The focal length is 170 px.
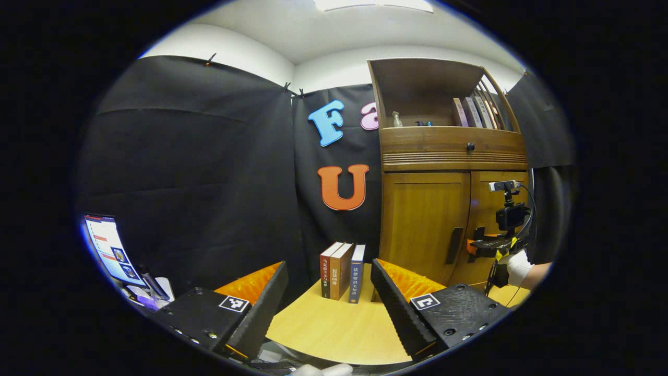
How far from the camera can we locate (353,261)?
0.510 meters

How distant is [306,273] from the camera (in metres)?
1.014

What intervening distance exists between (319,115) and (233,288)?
3.657 feet

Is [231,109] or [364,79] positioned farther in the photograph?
[364,79]

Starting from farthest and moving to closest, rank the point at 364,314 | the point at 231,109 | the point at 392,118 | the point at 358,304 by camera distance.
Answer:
1. the point at 392,118
2. the point at 231,109
3. the point at 358,304
4. the point at 364,314

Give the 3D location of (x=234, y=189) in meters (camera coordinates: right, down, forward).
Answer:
(-0.456, -0.001, 0.693)

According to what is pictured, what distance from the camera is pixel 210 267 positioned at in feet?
1.776

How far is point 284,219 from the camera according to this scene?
927 millimetres

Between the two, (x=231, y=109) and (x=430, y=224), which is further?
(x=231, y=109)

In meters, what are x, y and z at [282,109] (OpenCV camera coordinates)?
(-0.318, -0.591, 0.940)

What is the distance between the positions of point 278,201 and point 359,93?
3.061ft

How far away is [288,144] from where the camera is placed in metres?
0.978

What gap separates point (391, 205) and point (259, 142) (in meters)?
0.745

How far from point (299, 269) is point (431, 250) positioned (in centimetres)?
84.2

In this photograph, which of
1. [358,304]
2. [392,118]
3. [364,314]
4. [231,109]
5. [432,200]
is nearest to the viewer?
[432,200]

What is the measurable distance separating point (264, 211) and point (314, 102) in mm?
877

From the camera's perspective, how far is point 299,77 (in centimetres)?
134.8

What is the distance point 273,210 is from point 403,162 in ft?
2.320

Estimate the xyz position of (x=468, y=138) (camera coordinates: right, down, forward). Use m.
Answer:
(0.414, -0.175, 0.352)

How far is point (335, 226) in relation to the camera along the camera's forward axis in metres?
1.005

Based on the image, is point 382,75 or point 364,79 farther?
point 364,79

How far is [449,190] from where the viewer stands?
39.6 centimetres

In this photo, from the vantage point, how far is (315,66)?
4.227ft
